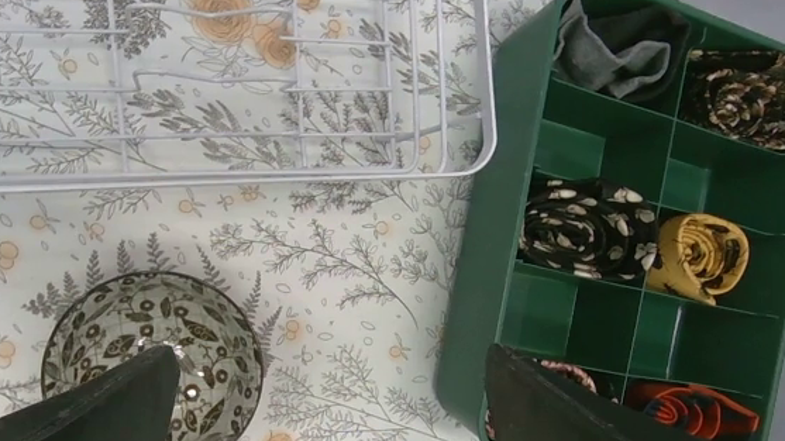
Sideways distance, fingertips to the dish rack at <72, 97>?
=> left by 159 mm
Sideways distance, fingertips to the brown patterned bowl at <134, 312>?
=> left by 120 mm
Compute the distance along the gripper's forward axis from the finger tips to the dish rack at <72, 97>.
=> 222 mm
